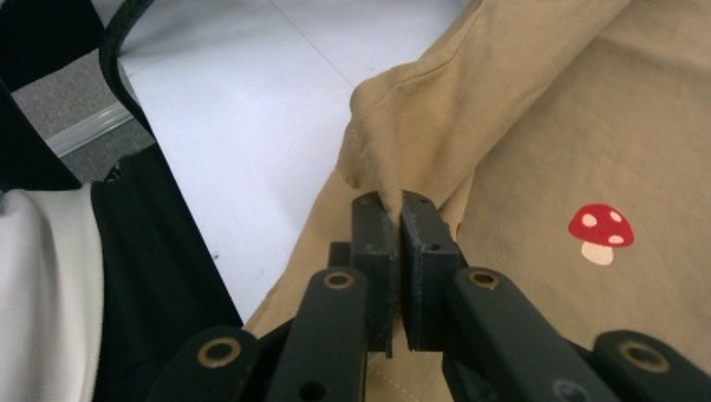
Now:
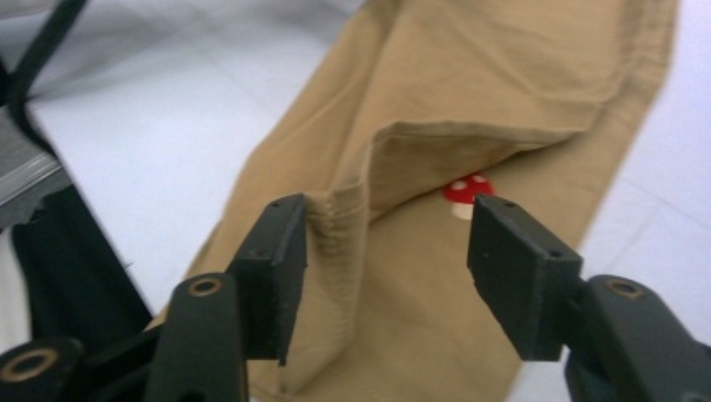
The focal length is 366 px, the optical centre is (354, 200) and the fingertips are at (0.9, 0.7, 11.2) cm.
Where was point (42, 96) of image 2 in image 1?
[129, 53]
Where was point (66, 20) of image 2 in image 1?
out of view
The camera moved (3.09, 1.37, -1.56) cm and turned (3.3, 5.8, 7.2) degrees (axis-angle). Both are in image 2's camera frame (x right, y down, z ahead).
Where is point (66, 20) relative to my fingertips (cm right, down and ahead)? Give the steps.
Match in image 1: out of view, so can't triangulate
Depth by eye ≈ 23.5 cm
Right of the camera ≈ -18.7 cm
Down from the camera ≈ -11.7 cm
From the fingertips = (right, down, depth) − fingertips = (-18.7, -11.7, 23.5) − (0.9, 0.7, 11.2) = (-19.6, -12.4, 12.3) cm
Would the fingertips close on that exact spot? no
